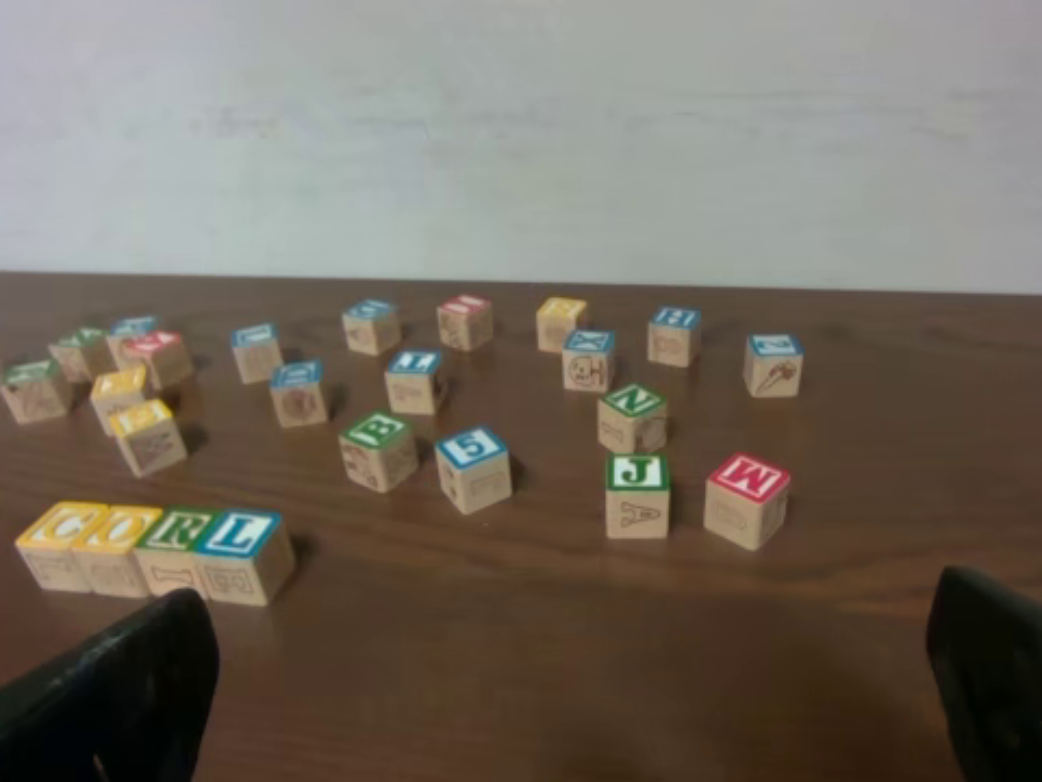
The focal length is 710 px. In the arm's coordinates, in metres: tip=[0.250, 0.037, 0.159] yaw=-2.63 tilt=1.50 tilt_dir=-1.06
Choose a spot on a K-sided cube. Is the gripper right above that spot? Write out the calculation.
K-sided cube: pixel (747, 485)
Spot straight below the gripper: below the image
Error right in the image ≈ 0.084 m
Error up in the image ≈ 0.205 m
Image right, in the arm's axes = (cos(yaw), sin(yaw)) = (cos(-2.63), sin(-2.63)) = (-0.872, -0.490)
Image up, in the arm's axes = (-sin(yaw), cos(yaw)) = (0.490, -0.872)
Move = error right * image right + error up * image up = 0.084 * (-0.872, -0.490) + 0.205 * (0.490, -0.872) = (0.027, -0.220) m
New position = tip + move = (0.250, 0.037) + (0.027, -0.220) = (0.277, -0.183) m
Distance to move = sqrt(0.027^2 + (-0.220)^2) = 0.222 m
Lined up (within 0.02 m)? 0.222 >= 0.02, so no
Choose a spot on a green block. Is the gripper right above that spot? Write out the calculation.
Green block: pixel (637, 470)
Spot straight below the gripper: below the image
Error right in the image ≈ 0.032 m
Error up in the image ≈ 0.219 m
Image right, in the arm's axes = (cos(yaw), sin(yaw)) = (cos(-2.63), sin(-2.63)) = (-0.872, -0.490)
Image up, in the arm's axes = (-sin(yaw), cos(yaw)) = (0.490, -0.872)
Move = error right * image right + error up * image up = 0.032 * (-0.872, -0.490) + 0.219 * (0.490, -0.872) = (0.079, -0.207) m
New position = tip + move = (0.250, 0.037) + (0.079, -0.207) = (0.329, -0.170) m
Distance to move = sqrt(0.079^2 + (-0.207)^2) = 0.222 m
Lined up (within 0.02 m)? 0.222 >= 0.02, so no
